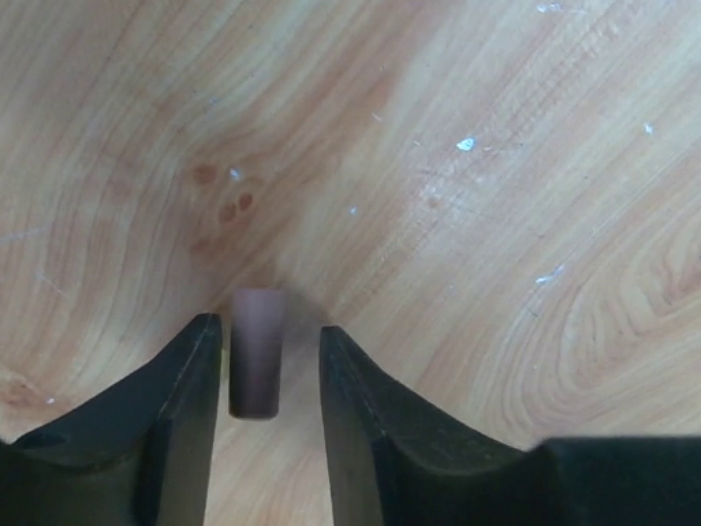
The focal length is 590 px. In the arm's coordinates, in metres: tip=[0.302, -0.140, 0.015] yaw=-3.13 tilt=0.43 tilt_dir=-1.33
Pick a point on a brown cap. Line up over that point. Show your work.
Brown cap: pixel (257, 303)
Where the gripper would land: (267, 332)
Error right in the image ~ -0.002 m
Error up in the image ~ 0.009 m
Image right, in the arm's axes = (cos(yaw), sin(yaw)) = (cos(-3.13), sin(-3.13)) = (-1.000, -0.012)
Image up, in the arm's axes = (-sin(yaw), cos(yaw)) = (0.012, -1.000)
Move = error right * image right + error up * image up = -0.002 * (-1.000, -0.012) + 0.009 * (0.012, -1.000) = (0.002, -0.009) m
Goal = tip + move = (0.302, -0.140) + (0.002, -0.009) = (0.304, -0.149) m
Length of the move = sqrt(0.002**2 + (-0.009)**2) = 0.009 m
Lined up before moving (within 0.02 m)? 0.009 < 0.02, so yes
